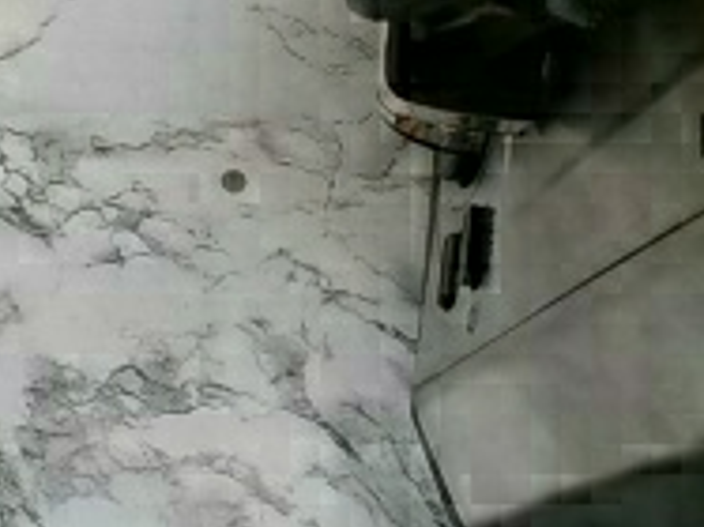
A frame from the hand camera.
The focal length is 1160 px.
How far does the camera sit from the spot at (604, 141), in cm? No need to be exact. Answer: 17cm
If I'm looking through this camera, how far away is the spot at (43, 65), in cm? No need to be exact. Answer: 28cm
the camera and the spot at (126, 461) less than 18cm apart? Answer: no
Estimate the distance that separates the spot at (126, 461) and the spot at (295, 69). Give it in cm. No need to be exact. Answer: 11cm
